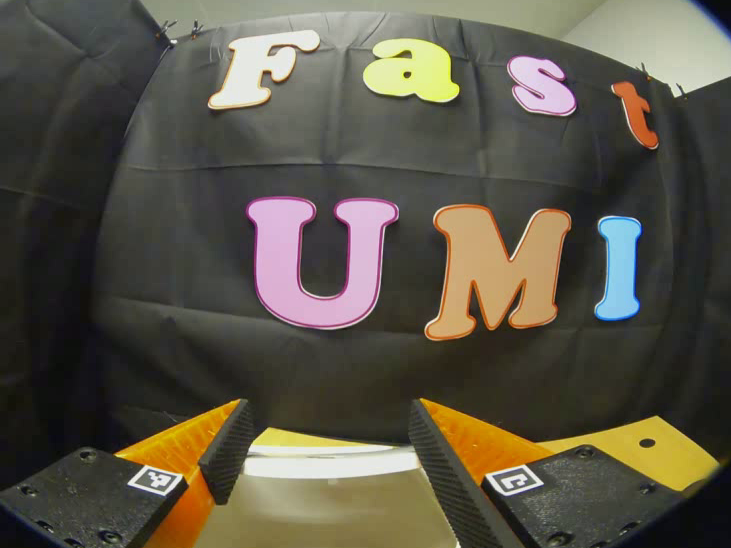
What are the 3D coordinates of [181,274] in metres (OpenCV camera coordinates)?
(-0.389, 0.007, 0.591)

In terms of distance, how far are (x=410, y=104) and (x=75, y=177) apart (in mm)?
746

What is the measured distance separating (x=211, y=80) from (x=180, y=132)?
18.4 cm

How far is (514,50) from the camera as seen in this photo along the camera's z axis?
55.2cm

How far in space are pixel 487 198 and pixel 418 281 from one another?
0.232 meters

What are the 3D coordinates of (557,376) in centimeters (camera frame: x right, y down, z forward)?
(45.3, 27.7, 60.8)

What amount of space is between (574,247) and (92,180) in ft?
3.561

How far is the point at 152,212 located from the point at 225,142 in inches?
9.61

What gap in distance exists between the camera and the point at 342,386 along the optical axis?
2.025 feet

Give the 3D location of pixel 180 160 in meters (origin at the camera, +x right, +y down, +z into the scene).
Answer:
(-0.414, -0.288, 0.581)

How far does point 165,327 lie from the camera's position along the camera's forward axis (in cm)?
59.5

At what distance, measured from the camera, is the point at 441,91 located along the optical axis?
57.4 centimetres

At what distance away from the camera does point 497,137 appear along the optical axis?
0.573 meters

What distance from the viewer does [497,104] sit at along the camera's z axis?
0.568 metres

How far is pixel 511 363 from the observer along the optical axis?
613mm

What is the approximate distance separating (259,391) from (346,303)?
30.0 centimetres

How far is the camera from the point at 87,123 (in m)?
0.400

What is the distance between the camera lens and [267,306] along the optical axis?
1.950 feet
